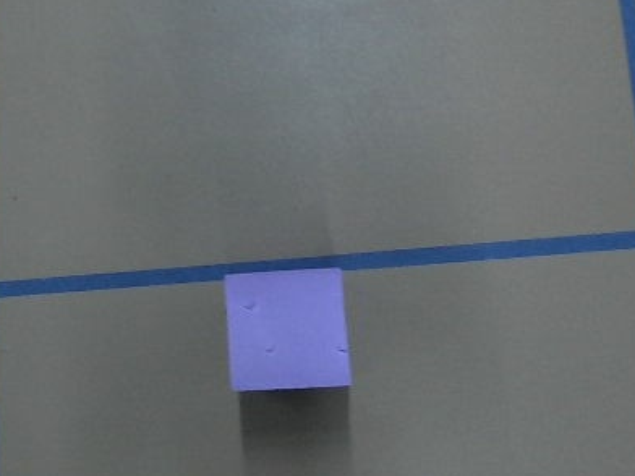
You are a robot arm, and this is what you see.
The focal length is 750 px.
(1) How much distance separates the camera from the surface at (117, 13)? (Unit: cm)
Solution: 47.7 cm
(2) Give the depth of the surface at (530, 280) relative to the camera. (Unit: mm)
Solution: 444 mm
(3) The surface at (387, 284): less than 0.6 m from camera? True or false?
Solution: True
